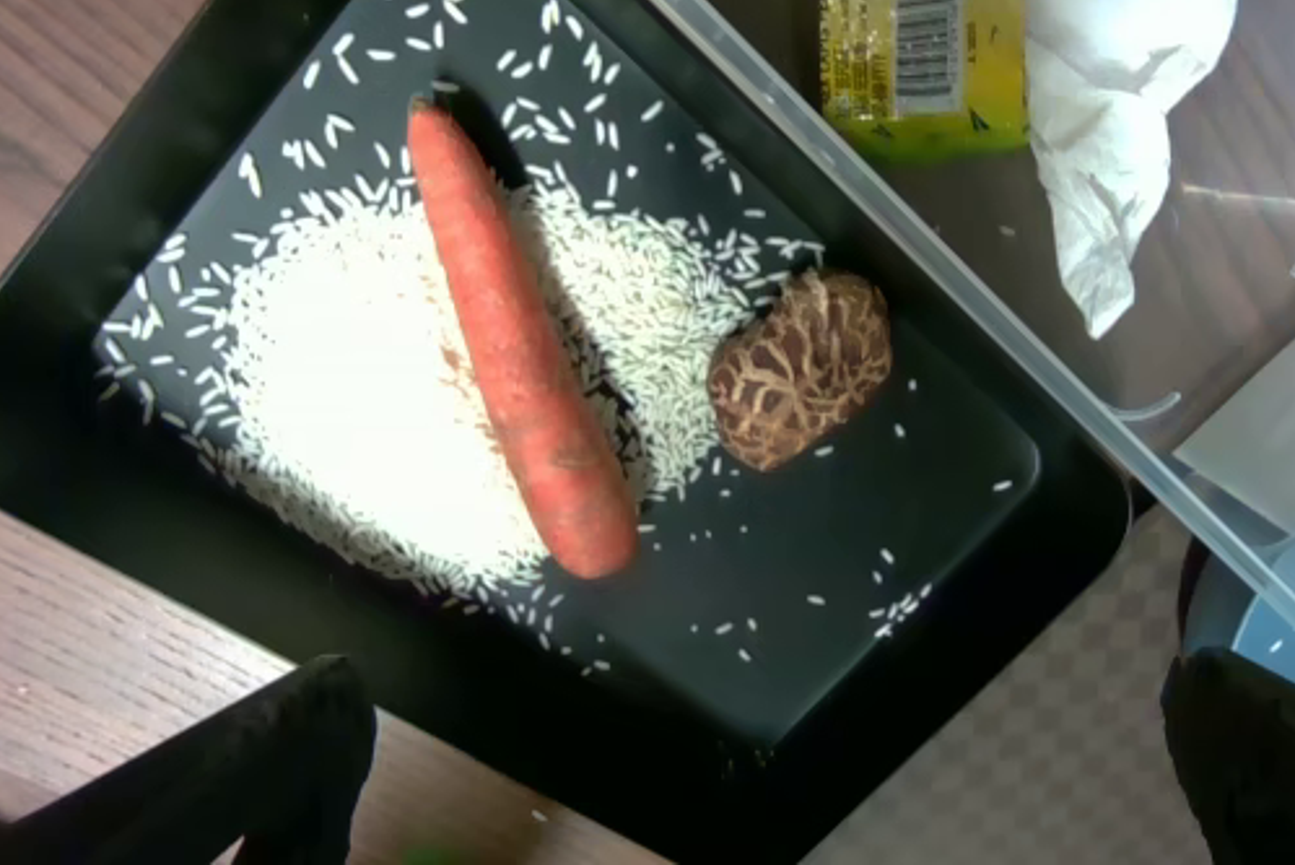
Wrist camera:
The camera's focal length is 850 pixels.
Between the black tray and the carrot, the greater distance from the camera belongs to the black tray.
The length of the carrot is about 13.2 cm.
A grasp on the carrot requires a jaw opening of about 2.3 cm.
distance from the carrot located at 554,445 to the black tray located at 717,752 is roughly 14.7 cm
